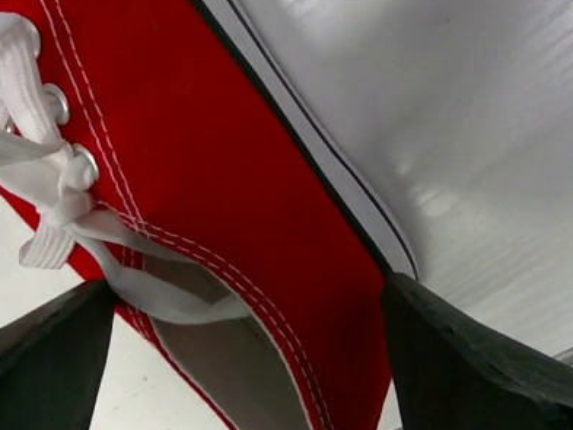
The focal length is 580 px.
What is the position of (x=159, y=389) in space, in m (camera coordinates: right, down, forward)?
(-0.056, 0.077, 0.253)

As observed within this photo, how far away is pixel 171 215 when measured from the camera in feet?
0.43

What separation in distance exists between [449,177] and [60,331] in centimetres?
11.7

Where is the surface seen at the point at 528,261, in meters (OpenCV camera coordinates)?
(0.074, 0.014, 0.179)

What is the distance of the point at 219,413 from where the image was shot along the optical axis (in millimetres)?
149

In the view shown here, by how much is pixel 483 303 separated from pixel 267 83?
0.334ft

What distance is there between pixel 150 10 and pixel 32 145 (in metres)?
0.04

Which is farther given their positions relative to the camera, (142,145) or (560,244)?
(560,244)

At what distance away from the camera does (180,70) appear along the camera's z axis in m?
0.13

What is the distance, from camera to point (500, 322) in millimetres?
192

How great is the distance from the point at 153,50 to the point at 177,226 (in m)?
0.04

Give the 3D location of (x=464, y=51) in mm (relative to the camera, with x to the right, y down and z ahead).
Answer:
(48, -44, 155)

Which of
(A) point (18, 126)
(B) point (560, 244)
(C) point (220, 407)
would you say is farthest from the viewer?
(B) point (560, 244)

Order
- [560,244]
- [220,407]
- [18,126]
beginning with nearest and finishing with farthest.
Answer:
[18,126] → [220,407] → [560,244]

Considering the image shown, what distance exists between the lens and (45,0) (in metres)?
0.12

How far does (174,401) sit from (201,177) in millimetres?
155

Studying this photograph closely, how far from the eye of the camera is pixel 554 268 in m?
0.18

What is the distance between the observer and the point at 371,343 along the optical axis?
151 millimetres

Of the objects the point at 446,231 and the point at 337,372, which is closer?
the point at 337,372

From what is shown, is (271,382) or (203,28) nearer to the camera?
(203,28)

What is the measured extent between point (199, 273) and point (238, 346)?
27 millimetres

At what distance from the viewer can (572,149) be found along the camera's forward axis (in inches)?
6.31

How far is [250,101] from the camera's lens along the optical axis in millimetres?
143
